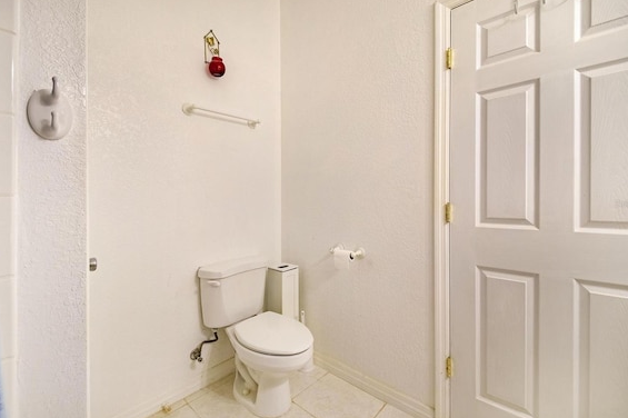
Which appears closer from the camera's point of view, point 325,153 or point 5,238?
point 5,238

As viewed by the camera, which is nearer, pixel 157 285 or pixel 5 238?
pixel 5 238

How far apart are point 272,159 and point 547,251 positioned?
1537 millimetres

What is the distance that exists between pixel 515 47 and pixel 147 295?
6.47ft

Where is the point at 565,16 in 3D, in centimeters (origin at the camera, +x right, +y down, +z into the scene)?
(92, -71, 112)

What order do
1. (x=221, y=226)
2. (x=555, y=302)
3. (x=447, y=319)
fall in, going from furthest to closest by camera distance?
(x=221, y=226) → (x=447, y=319) → (x=555, y=302)

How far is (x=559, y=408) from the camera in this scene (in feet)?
3.87

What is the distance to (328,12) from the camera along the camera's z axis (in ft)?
5.86

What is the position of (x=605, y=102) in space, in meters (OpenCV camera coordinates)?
(1.00, -0.37, 1.07)

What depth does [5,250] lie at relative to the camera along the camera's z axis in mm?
475

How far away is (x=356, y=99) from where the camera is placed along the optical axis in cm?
168

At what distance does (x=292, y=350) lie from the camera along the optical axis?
136cm

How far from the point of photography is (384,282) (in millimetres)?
1605

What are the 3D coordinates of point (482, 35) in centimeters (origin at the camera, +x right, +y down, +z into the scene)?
(72, -75, 129)

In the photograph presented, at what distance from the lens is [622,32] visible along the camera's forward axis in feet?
3.39

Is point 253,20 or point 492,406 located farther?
point 253,20

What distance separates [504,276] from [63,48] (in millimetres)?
1594

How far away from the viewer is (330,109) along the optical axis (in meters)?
1.79

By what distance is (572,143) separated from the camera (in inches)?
44.1

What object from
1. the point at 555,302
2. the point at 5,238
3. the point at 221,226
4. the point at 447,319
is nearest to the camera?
the point at 5,238

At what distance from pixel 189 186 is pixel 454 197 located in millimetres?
1335

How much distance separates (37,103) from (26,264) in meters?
0.30

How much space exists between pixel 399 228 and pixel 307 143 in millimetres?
807
